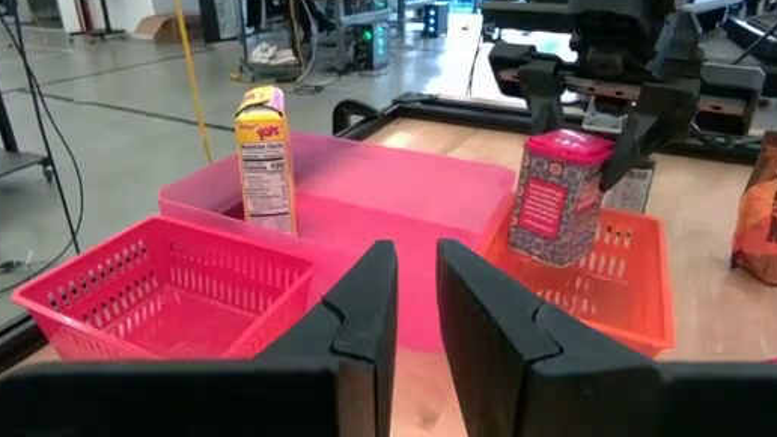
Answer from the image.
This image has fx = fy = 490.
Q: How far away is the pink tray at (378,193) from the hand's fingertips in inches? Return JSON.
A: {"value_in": 16.0}
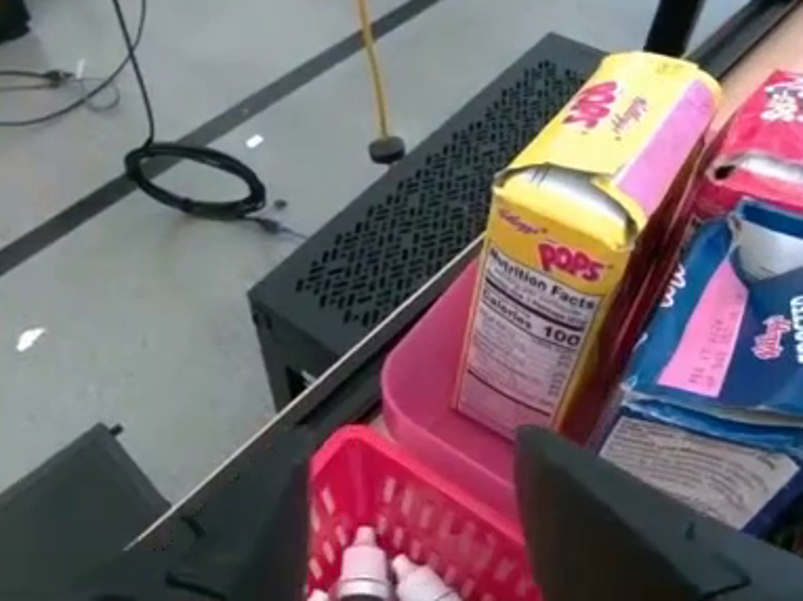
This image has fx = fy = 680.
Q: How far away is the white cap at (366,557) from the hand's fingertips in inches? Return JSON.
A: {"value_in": 5.0}
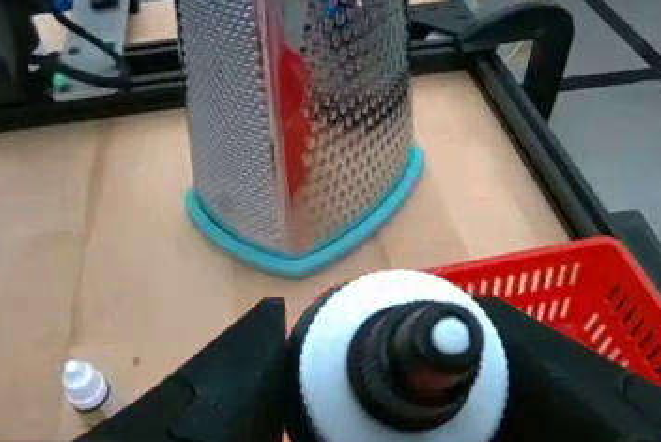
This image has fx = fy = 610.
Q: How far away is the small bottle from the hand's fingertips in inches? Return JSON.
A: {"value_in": 8.2}
